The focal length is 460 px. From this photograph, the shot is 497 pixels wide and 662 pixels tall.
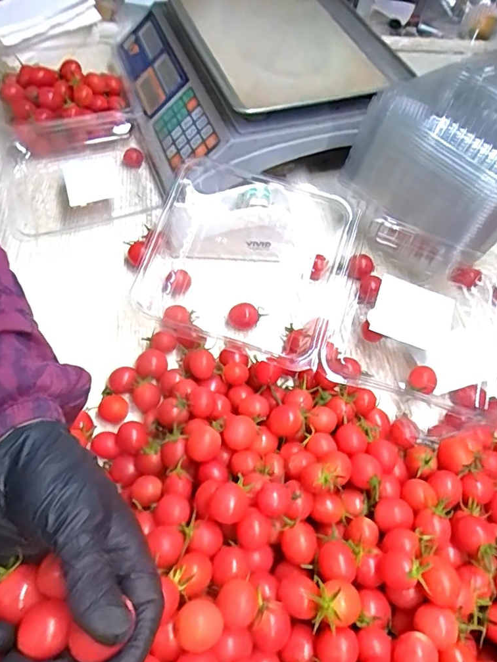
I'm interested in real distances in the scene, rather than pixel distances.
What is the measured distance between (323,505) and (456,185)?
32.4cm

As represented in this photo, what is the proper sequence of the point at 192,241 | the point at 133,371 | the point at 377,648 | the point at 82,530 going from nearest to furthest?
the point at 82,530
the point at 377,648
the point at 133,371
the point at 192,241

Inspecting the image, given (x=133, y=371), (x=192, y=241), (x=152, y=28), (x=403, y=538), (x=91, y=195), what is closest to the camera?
(x=403, y=538)

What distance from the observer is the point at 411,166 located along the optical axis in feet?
1.523

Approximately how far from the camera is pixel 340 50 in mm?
645

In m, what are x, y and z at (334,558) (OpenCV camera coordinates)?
(0.056, 0.148, 0.301)

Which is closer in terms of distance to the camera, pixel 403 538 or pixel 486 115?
pixel 403 538

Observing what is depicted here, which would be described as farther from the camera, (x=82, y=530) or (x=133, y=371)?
(x=133, y=371)

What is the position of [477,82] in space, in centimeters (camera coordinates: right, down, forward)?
(27.3, -29.7, 54.2)

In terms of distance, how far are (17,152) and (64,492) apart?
0.483 m

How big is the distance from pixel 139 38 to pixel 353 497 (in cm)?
72.1

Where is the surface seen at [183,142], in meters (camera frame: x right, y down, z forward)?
(-0.082, -0.238, 0.575)

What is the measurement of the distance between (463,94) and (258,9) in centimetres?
30.1

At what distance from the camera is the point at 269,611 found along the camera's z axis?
11.09 inches

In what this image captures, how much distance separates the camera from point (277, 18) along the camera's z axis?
598 millimetres

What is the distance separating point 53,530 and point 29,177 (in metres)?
0.490

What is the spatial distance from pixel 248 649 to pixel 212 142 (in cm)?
49.8

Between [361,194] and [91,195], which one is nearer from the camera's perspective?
[361,194]

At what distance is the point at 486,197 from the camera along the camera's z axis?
42.9 centimetres

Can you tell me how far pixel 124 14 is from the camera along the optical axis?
0.790 meters

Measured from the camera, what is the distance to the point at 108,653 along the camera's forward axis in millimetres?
205

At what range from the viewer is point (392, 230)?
0.458 m

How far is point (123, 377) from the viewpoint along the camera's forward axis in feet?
1.423
